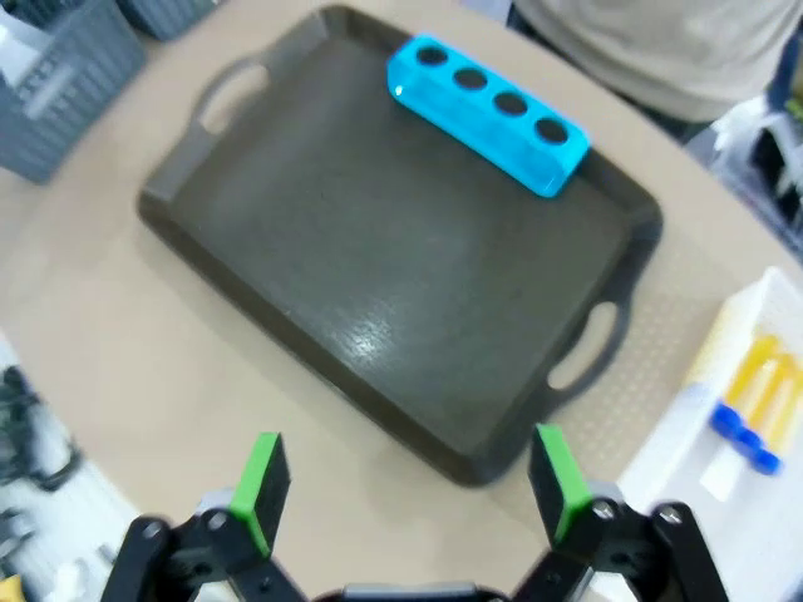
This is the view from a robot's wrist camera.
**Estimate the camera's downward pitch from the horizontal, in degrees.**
79°

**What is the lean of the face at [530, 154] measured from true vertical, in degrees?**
6°

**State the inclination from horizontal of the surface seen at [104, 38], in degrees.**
85°

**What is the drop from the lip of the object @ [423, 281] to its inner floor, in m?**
0.021 m

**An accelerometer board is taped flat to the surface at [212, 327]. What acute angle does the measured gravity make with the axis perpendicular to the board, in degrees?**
0°

